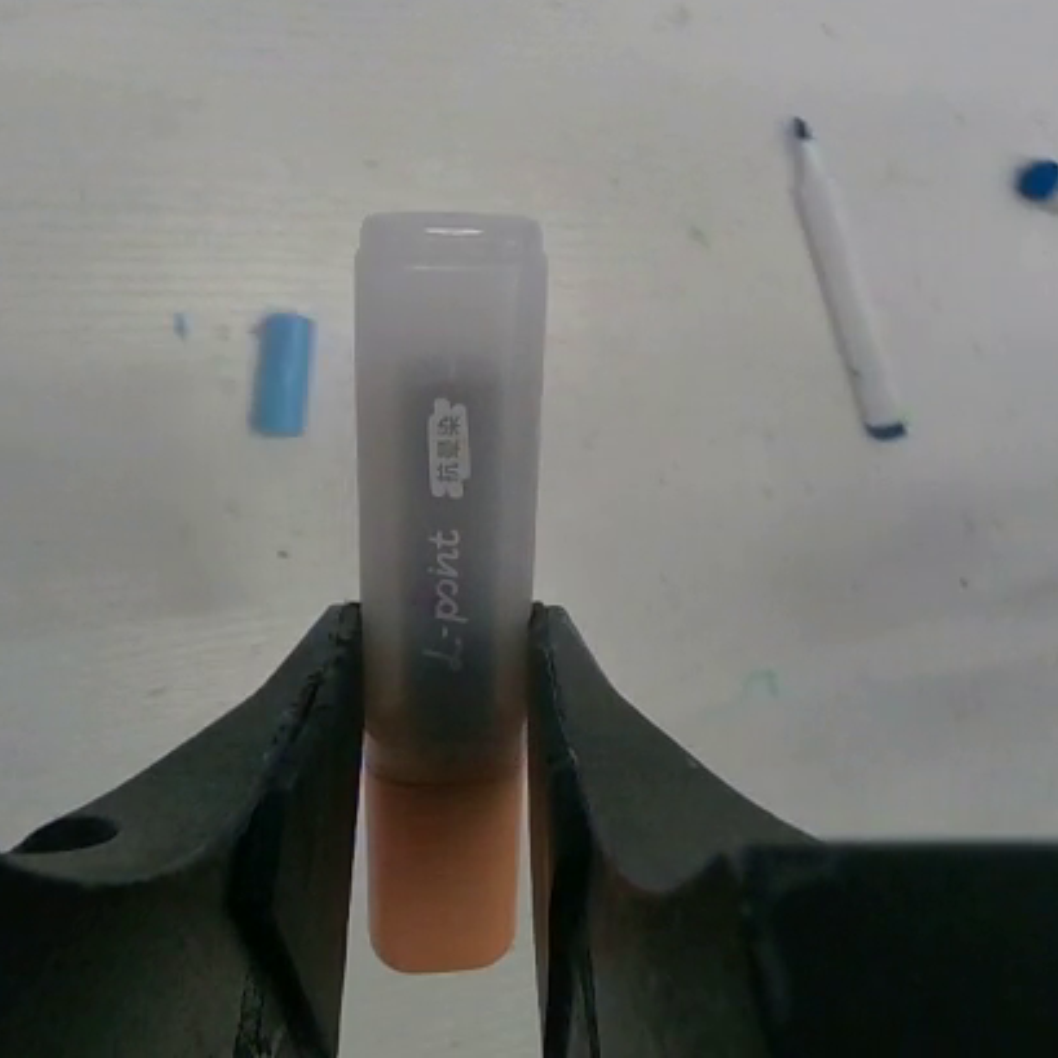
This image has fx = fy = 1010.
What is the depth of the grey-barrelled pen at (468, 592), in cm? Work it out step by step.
Actual size: about 2.1 cm
Endpoints: (363, 592), (531, 592)
Apparent size = 531 - 363 = 168 px
Depth = focal length * actual size / apparent size = 1010 * 2.1 / 168 = 12.6 cm
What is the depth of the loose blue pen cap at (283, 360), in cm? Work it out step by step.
Actual size: about 3.1 cm
Endpoints: (278, 435), (287, 311)
Apparent size = sqrt((287 - 278)^2 + (435 - 311)^2) = 124 px
Depth = focal length * actual size / apparent size = 1010 * 3.1 / 124 = 25.2 cm
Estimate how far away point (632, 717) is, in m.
0.098
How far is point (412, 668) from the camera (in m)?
0.126
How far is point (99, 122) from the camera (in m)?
0.239
